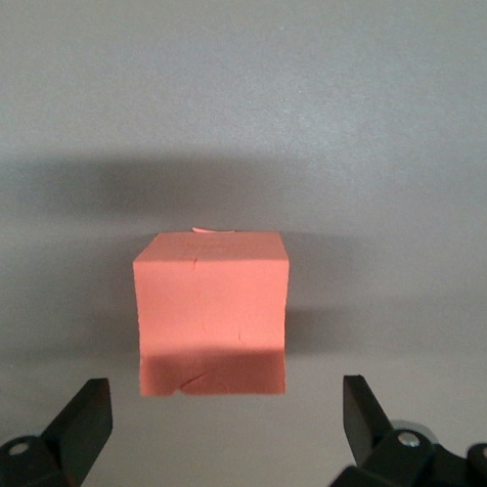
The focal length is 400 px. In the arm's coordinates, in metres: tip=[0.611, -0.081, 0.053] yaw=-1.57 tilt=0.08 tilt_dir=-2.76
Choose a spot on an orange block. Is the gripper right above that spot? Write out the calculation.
Orange block: pixel (212, 308)
Where the gripper would land: (228, 383)
Gap right in the picture ≈ -0.006 m
Gap up in the picture ≈ 0.033 m
Picture right, in the arm's axes = (cos(yaw), sin(yaw)) = (cos(-1.57), sin(-1.57)) = (0.001, -1.000)
Picture up, in the arm's axes = (-sin(yaw), cos(yaw)) = (1.000, 0.001)
Move = gap right · picture right + gap up · picture up = -0.006 · (0.001, -1.000) + 0.033 · (1.000, 0.001) = (0.033, 0.006) m
New position = tip + move = (0.611, -0.081) + (0.033, 0.006) = (0.644, -0.075) m
Distance to move = √(0.033² + 0.006²) = 0.034 m
Lined up (within 0.02 m)? 0.034 ≥ 0.02, so no
